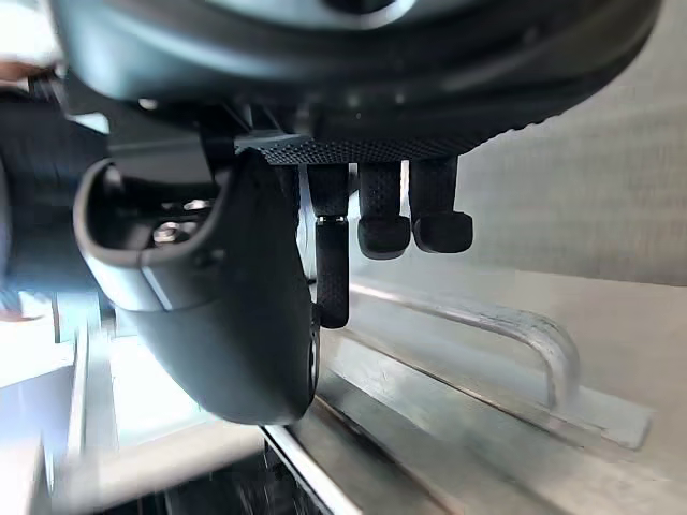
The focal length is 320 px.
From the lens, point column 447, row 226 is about 13.4 cm away.
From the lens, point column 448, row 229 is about 13.4 cm away.
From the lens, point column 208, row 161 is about 4.8 cm away.
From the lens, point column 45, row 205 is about 11.7 cm away.
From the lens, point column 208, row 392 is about 5.8 cm away.
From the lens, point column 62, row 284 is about 11.7 cm away.
